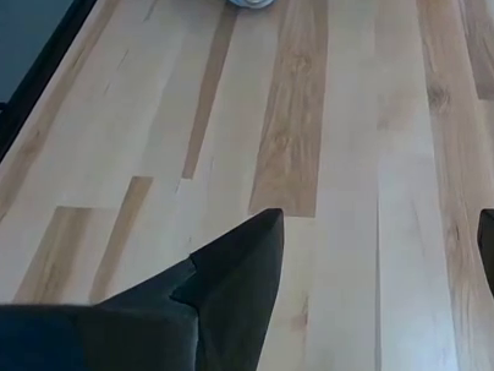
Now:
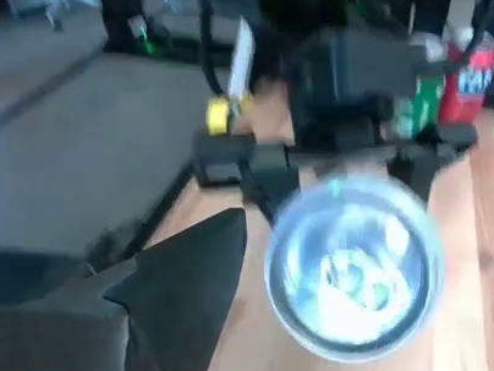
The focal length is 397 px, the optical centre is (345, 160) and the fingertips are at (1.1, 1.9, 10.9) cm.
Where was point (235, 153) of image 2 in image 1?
out of view
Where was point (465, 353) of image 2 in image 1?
[415, 195]
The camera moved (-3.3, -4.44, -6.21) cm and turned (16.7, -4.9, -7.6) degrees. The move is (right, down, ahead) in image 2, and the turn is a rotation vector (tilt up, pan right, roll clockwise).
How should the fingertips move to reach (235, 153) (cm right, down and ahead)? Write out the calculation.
Match in image 1: out of view, so can't triangulate
Depth ~ 21.4 cm
Right of the camera = (x - centre x) * depth / focal length = (235 - 345) * 21.4 / 397 = -5.9 cm
Down from the camera = (y - centre y) * depth / focal length = (153 - 160) * 21.4 / 397 = -0.4 cm
From the fingertips = (right, down, depth) - fingertips = (-5.9, -0.4, 21.4) - (1.1, 1.9, 10.9) = (-7.0, -2.3, 10.5) cm
Between the fingers? no
